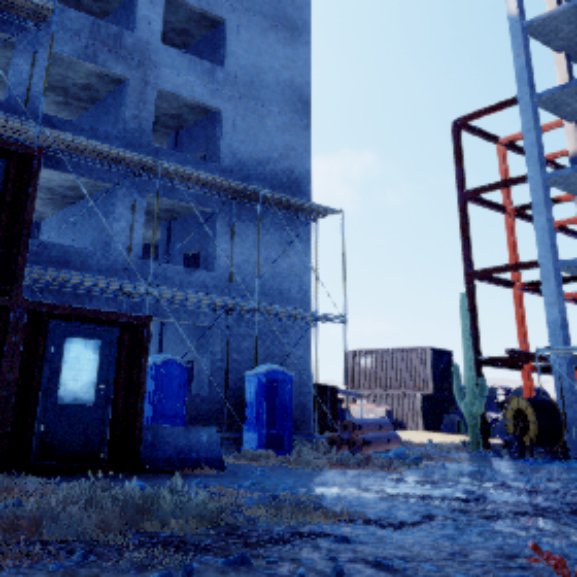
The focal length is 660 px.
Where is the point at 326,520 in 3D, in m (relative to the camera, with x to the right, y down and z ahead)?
(0.34, 2.37, 7.81)

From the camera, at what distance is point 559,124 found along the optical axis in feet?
114

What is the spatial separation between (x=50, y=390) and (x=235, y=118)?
15969mm

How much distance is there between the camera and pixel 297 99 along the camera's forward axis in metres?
26.8

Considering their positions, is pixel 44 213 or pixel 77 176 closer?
pixel 77 176

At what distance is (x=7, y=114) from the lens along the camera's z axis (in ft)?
55.0

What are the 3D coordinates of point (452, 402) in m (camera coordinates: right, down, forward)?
(9.39, 6.19, 42.73)

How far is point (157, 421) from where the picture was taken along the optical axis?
17.9m

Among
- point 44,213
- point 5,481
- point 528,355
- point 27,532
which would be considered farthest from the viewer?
point 528,355

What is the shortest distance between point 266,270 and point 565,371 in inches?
528

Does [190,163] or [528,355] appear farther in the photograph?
[528,355]

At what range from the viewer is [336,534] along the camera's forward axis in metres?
7.09

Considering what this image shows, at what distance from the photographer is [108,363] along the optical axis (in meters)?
11.5

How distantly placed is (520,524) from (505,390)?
3079 centimetres

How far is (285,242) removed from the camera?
999 inches

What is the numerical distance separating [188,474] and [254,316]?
38.5 feet

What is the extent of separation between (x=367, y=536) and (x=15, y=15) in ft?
60.9

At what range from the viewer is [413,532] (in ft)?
24.8

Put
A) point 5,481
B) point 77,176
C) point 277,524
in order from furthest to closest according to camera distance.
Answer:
1. point 77,176
2. point 5,481
3. point 277,524

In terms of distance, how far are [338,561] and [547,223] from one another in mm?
27273

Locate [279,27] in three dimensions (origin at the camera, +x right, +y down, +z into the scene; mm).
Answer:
(-422, -11163, 26595)

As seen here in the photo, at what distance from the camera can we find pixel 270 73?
85.1ft

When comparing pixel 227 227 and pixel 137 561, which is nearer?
pixel 137 561
